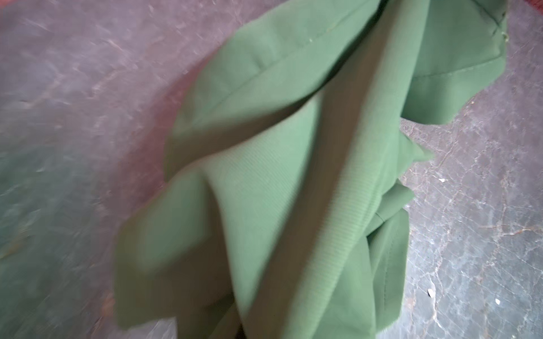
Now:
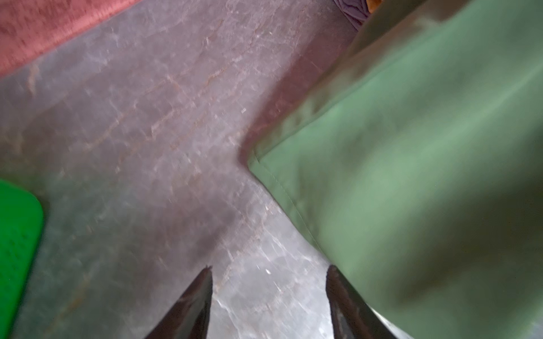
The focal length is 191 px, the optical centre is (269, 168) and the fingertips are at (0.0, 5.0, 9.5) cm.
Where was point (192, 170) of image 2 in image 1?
[134, 126]
